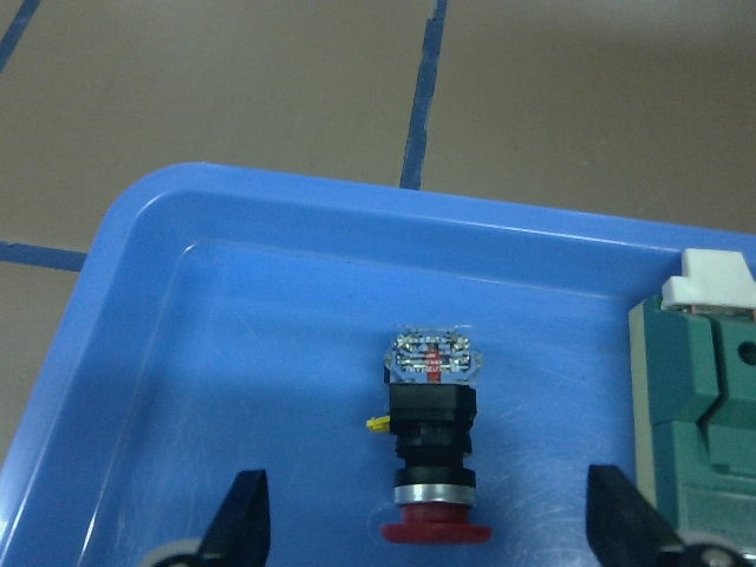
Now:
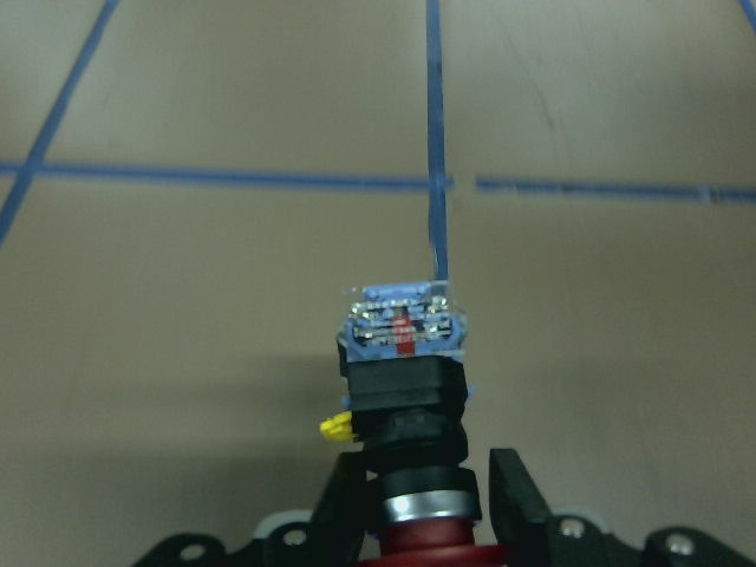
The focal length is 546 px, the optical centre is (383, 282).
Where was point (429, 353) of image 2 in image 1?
moved
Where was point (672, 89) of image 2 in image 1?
out of view
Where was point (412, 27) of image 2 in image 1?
out of view
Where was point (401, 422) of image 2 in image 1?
moved
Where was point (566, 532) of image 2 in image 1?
on the gripper
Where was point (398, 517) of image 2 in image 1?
moved
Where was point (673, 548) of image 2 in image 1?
on the gripper
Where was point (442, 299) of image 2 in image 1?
moved
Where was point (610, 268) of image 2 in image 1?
out of view
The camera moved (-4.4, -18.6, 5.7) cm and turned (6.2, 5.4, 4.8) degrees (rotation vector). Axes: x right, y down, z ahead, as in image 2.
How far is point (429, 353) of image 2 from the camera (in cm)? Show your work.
In image 1: it moved, so can't triangulate
Estimated depth ≈ 16.9 cm
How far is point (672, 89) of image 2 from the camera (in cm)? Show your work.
In image 1: out of view, so can't triangulate
Estimated depth ≈ 40.8 cm
